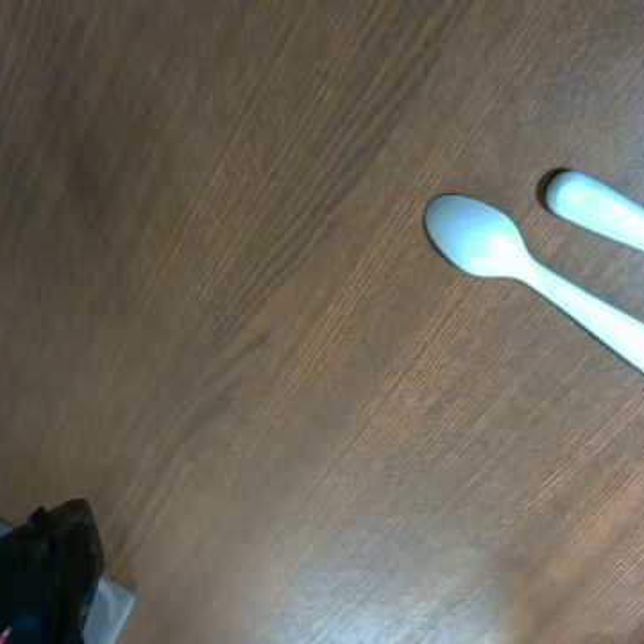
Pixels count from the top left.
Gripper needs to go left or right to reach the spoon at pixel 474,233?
right
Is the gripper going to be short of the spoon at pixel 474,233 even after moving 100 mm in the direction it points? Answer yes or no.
yes
